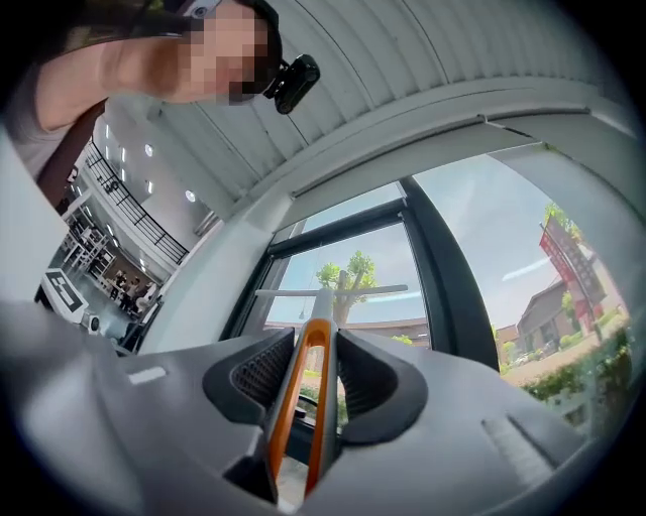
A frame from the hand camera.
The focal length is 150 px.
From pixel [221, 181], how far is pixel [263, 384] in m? 2.392 metres
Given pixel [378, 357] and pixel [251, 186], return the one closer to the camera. Pixel [378, 357]
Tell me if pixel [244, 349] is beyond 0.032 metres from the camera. Yes
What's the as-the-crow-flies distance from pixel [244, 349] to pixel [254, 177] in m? 2.027 metres
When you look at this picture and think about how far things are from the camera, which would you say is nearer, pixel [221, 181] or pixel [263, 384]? Pixel [263, 384]
